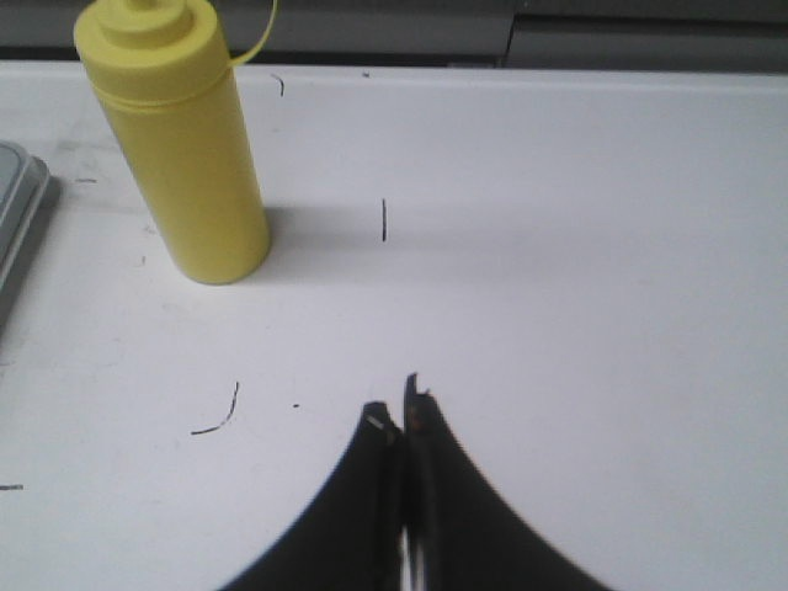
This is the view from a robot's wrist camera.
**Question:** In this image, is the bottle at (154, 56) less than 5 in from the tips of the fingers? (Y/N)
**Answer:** N.

